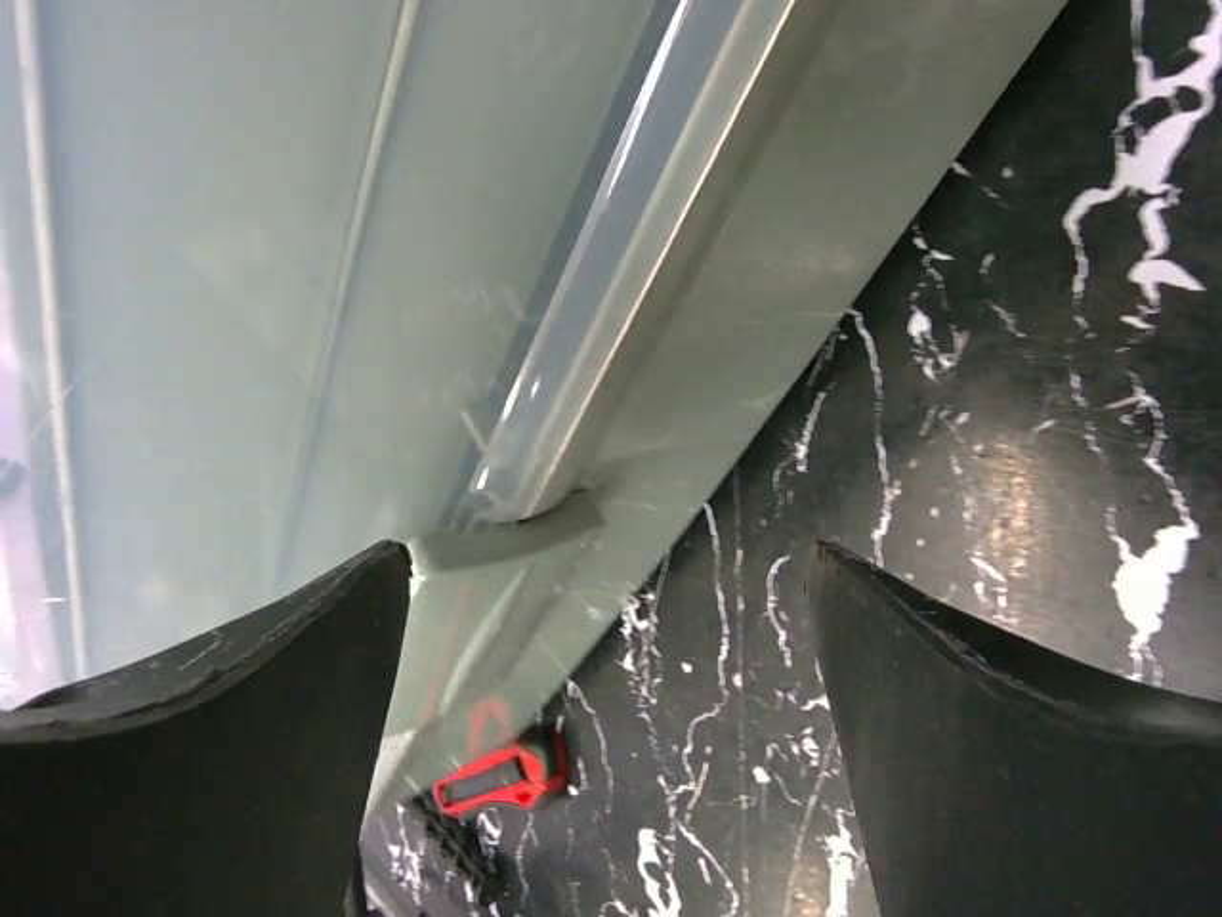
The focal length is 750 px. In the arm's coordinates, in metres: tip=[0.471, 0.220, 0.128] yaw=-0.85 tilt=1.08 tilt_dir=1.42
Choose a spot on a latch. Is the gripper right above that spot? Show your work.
Latch: pixel (512, 541)
Spot straight below the gripper: (906, 499)
Gap right in the image: about -0.057 m
Gap up in the image: about -0.007 m
Image right, in the arm's axes = (cos(yaw), sin(yaw)) = (cos(-0.85), sin(-0.85)) = (0.660, -0.751)
Image up, in the arm's axes = (-sin(yaw), cos(yaw)) = (0.751, 0.660)
Move = gap right * image right + gap up * image up = -0.057 * (0.660, -0.751) + (-0.007) * (0.751, 0.660) = (-0.043, 0.038) m
Goal = tip + move = (0.471, 0.220) + (-0.043, 0.038) = (0.428, 0.258) m
Distance to move = sqrt((-0.043)^2 + 0.038^2) = 0.057 m
Lined up (within 0.02 m)? 0.057 >= 0.02, so no
